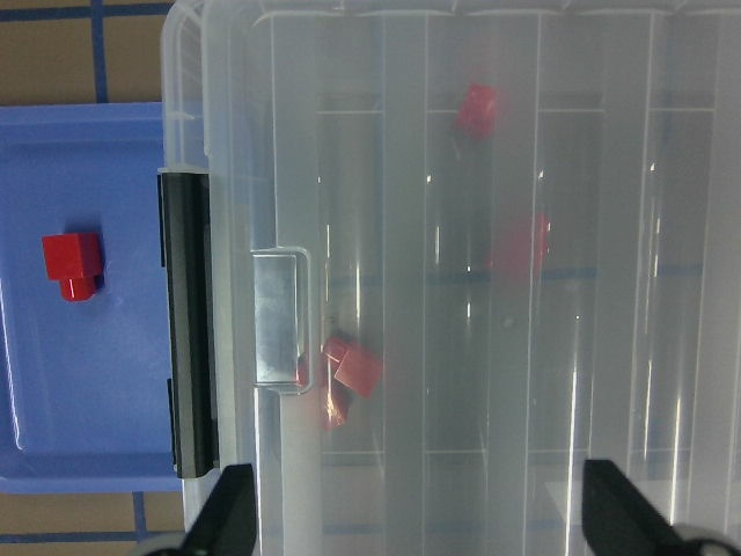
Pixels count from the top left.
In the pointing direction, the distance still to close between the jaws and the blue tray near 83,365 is 12.5 inches.
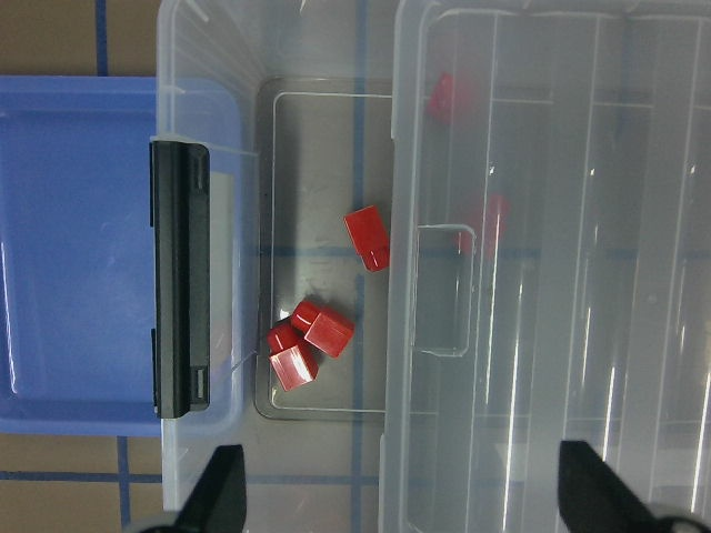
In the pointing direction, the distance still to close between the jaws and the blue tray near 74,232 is 13.3 inches.
